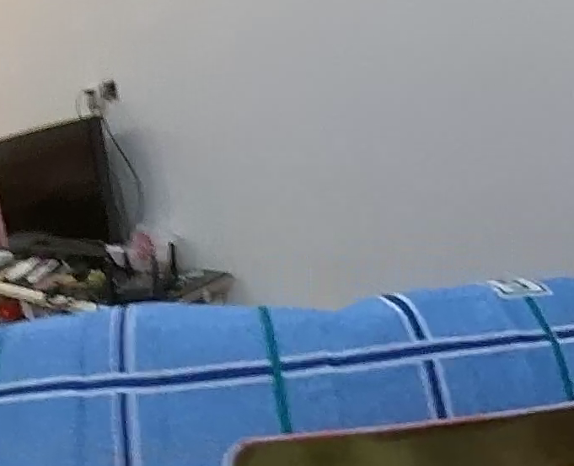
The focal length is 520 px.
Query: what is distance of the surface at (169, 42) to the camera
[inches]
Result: 59.8 inches
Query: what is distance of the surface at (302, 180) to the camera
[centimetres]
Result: 139.4 centimetres
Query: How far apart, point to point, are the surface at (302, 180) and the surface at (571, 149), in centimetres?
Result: 69.8 centimetres
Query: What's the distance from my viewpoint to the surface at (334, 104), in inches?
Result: 50.9 inches
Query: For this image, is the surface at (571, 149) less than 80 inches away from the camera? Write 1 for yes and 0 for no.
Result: 1
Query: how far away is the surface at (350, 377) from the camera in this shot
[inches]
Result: 9.5 inches
